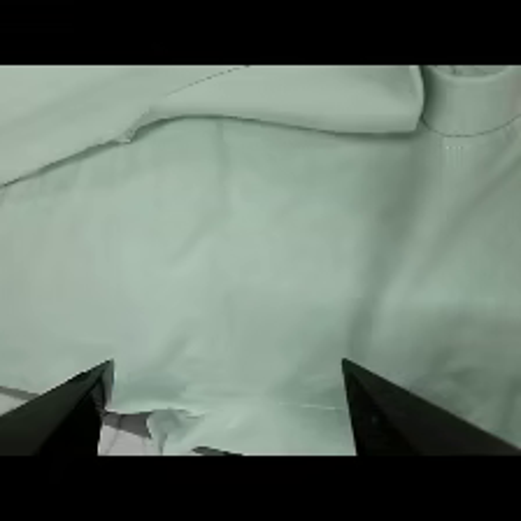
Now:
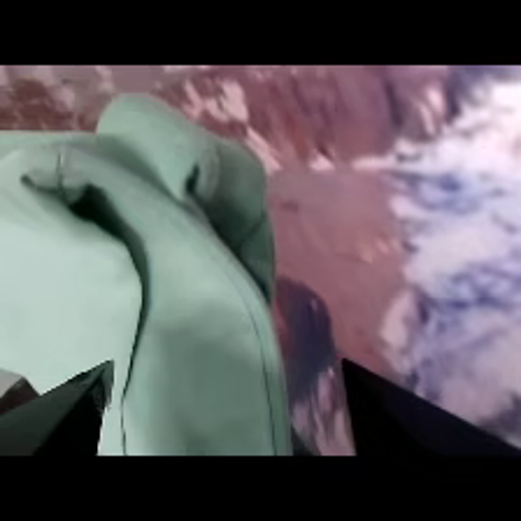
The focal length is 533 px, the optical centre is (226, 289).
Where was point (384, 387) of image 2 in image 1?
on the gripper
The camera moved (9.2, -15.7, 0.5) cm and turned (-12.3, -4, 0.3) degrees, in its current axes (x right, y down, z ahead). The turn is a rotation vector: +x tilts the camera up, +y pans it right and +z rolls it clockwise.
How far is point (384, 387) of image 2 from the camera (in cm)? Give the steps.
Same point in image 1: it moves with the camera, so can't triangulate
Depth ≈ 16.8 cm
